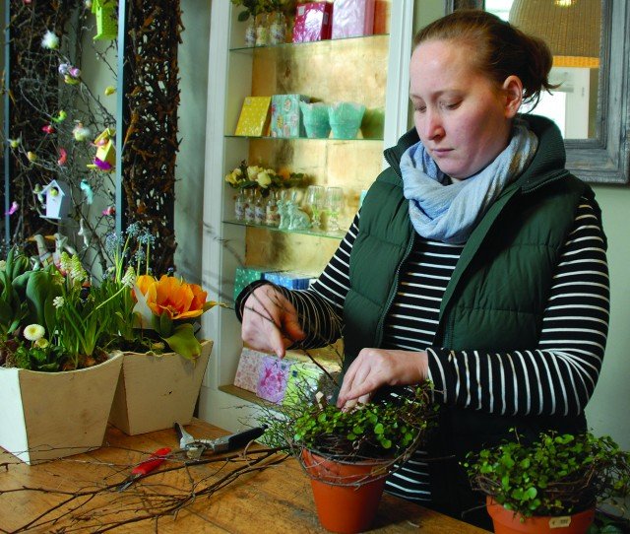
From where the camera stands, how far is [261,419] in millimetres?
1227

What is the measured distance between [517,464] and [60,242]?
1.87 m

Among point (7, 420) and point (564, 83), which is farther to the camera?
point (564, 83)

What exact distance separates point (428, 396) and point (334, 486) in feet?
0.73

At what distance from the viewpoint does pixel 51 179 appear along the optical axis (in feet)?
13.3

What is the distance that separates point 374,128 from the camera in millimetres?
3102

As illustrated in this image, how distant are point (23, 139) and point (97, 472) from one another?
125 inches

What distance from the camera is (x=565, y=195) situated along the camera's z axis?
1.39m

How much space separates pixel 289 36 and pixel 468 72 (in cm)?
217

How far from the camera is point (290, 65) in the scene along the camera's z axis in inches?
136

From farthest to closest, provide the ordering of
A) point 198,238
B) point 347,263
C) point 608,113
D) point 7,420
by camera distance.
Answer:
point 198,238, point 608,113, point 347,263, point 7,420

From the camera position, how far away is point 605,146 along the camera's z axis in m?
2.34

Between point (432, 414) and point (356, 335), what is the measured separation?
462mm

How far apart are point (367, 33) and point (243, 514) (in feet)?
7.76

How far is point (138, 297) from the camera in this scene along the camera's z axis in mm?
1455

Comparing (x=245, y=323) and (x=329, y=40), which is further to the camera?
(x=329, y=40)

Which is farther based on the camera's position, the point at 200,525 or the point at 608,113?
the point at 608,113

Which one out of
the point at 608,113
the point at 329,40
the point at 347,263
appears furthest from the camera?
the point at 329,40

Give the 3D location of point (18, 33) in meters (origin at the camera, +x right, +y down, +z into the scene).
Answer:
(-1.53, -1.21, 3.94)

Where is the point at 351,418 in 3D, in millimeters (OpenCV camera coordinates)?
(51, 209, 1054)

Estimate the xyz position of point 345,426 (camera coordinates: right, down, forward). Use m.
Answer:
(0.04, 0.22, 1.04)

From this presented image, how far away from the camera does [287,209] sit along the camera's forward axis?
336cm

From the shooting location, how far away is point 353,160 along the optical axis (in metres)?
3.24
